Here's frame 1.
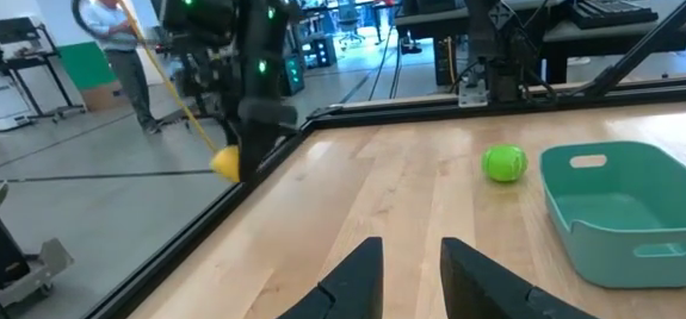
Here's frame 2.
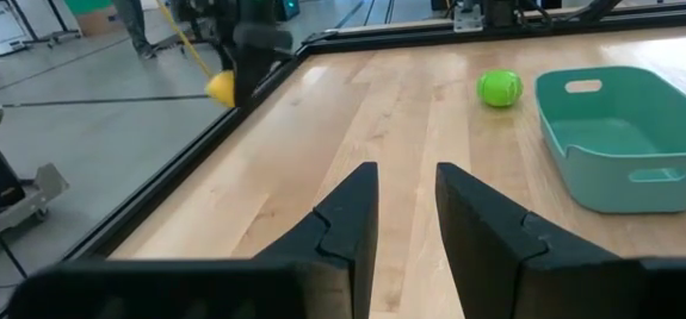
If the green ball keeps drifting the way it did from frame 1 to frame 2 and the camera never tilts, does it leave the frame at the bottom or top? Top
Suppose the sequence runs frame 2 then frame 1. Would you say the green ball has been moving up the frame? No
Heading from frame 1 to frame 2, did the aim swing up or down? Down
